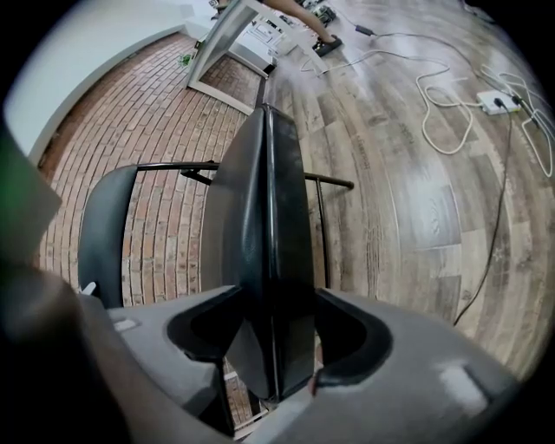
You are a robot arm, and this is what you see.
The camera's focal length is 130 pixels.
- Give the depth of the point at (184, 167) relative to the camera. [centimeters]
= 31.8
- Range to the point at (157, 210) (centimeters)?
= 51.9
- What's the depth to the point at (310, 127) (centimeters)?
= 64.4
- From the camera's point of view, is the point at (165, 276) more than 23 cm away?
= yes
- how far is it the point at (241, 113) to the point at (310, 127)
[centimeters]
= 75.6
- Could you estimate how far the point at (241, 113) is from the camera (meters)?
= 0.967
